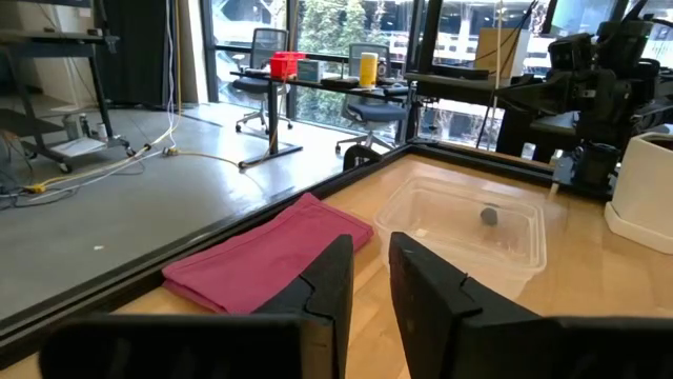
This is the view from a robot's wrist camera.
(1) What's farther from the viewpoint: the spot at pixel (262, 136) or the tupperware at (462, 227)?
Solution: spot at pixel (262, 136)
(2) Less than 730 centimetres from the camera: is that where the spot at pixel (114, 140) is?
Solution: yes
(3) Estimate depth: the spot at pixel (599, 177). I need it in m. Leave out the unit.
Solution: 0.613
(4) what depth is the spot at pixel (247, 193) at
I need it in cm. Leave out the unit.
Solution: 265.7
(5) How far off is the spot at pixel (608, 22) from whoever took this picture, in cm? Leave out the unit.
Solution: 51.1
